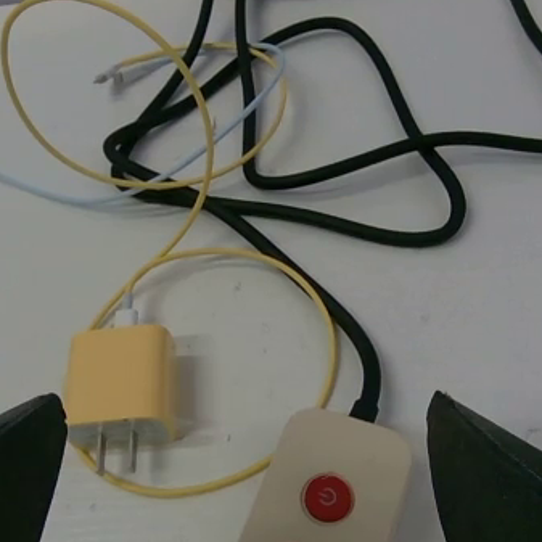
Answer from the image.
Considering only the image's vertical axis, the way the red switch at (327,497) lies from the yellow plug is down.
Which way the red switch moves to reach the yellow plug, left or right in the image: left.
